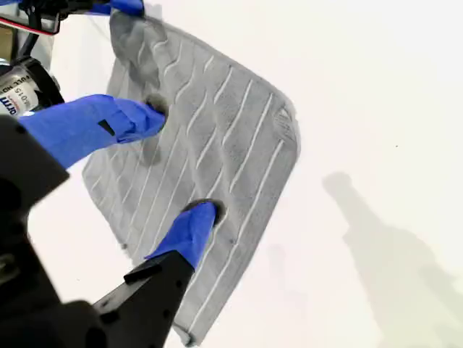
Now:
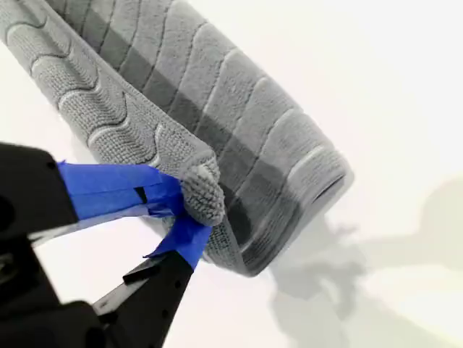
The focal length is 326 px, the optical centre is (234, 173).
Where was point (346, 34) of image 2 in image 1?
[353, 139]
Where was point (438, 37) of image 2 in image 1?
[422, 139]
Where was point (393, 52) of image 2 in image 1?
[391, 151]
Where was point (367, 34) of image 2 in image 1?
[369, 139]
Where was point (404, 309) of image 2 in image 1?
out of view
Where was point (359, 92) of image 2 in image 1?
[369, 182]
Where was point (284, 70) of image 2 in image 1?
[312, 167]
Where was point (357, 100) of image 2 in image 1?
[368, 188]
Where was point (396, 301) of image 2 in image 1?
out of view
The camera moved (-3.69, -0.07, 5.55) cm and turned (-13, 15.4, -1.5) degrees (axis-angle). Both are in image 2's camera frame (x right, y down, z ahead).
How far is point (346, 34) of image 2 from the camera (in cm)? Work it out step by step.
Match in image 1: (353, 139)
Lens distortion: small
Corrected for the turn = (353, 139) rotated by (13, -15.4, 1.5) degrees = (265, 67)
Disparity in x = 265 - 346 = -81 px
Pixels from centre = 265 - 234 = 31 px
Depth = (focal length × move right - pixels from centre × move ahead) / disparity = (326 × (-3.69) - 31 × 5.55) / (-81) = (-1202.94 - 172.05) / (-81) = -1374.99 / (-81) = 17.0 cm
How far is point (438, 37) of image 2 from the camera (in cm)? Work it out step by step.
Match in image 1: (422, 139)
Lens distortion: small
Corrected for the turn = (422, 139) rotated by (13, -15.4, 1.5) degrees = (326, 72)
Disparity in x = 326 - 438 = -112 px
Pixels from centre = 326 - 234 = 92 px
Depth = (focal length × move right - pixels from centre × move ahead) / disparity = (326 × (-3.69) - 92 × 5.55) / (-112) = (-1202.94 - 510.6) / (-112) = -1713.54 / (-112) = 15.3 cm
